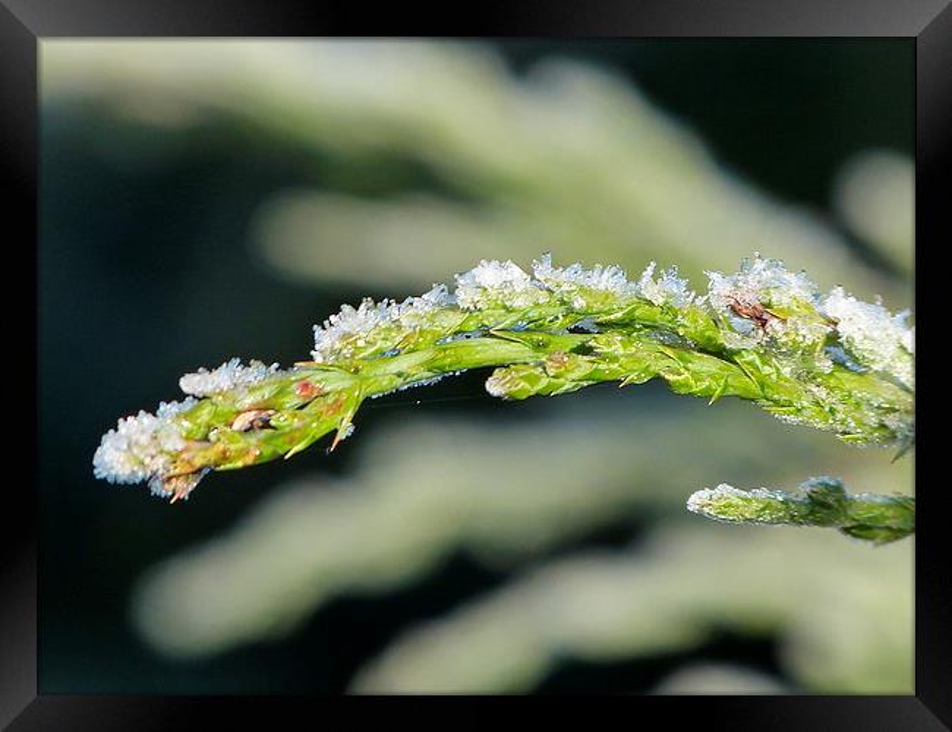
What is the depth value of point (784,211)?
1. 12.3cm
2. 23.2cm
3. 6.5cm
Answer:
3
Estimate how far from the lens the green plant stem @ (813,510) is.
1. 3.2cm
2. 6.6cm
Answer:
2
How far into the scene is the conifer sprig @ (545,355), counting from the camera?
1. 6.4cm
2. 4.2cm
3. 2.8cm
4. 1.8cm
Answer:
1
What's the camera depth reading for point (192,618)?
1. 12.5cm
2. 6.6cm
3. 23.8cm
4. 45.2cm
Answer:
2
dist the conifer sprig @ (545,355) to the green plant stem @ (813,510) in cm?
Answer:
1.8cm.
